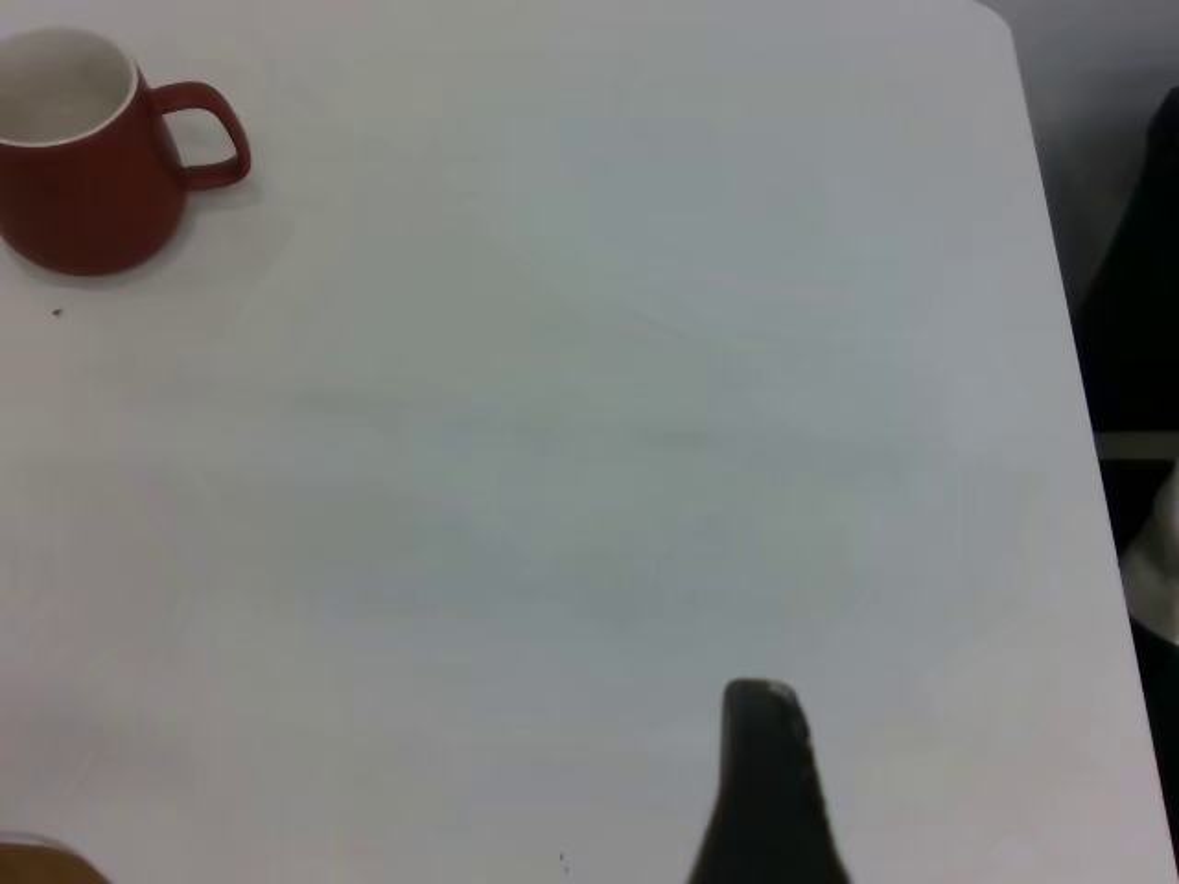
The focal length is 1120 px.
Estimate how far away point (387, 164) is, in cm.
61.1
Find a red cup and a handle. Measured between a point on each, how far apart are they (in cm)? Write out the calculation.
Red cup: at (96, 185), depth ≈ 50.5 cm
Handle: at (181, 96), depth ≈ 53.4 cm
Gap in the image plane ≈ 5.6 cm
Depth gap = 53.4 - 50.5 = 2.9 cm
Distance = √(gap in the image plane² + depth gap²) = √(5.6² + 2.9²) = 6.3 cm
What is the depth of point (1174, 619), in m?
0.79
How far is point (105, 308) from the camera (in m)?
0.55
